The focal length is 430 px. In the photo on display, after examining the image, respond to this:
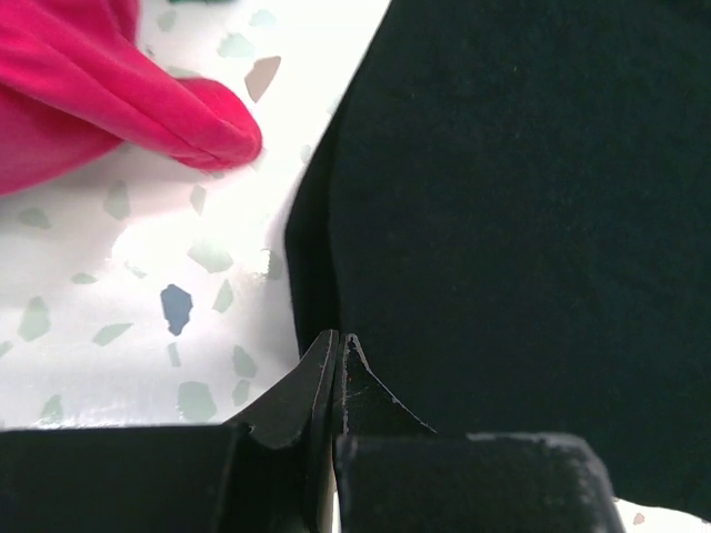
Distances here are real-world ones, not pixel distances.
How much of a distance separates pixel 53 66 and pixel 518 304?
0.22 m

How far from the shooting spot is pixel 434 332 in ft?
0.74

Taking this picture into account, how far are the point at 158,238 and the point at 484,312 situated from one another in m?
0.17

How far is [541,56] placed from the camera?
26.0 cm

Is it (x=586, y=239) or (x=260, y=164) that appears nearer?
(x=260, y=164)

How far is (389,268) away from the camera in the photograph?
221 mm

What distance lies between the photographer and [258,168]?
0.672 ft

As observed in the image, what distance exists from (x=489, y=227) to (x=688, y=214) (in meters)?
0.16

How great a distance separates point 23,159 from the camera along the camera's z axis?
122 millimetres

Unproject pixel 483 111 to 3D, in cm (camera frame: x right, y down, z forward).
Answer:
(6.9, -9.0, 24.5)

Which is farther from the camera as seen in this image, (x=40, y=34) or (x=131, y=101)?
(x=131, y=101)

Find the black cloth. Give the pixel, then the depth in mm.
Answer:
(522, 200), 249 mm

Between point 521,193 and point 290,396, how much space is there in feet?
0.67

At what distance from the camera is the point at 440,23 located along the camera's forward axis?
0.24 meters

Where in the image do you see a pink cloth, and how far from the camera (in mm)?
[100, 100], 113 mm

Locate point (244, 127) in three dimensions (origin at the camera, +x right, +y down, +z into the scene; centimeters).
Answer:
(-4.9, -6.0, 18.1)

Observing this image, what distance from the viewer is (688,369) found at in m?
0.28

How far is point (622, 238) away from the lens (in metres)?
0.27

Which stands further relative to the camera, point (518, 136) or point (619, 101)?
point (619, 101)
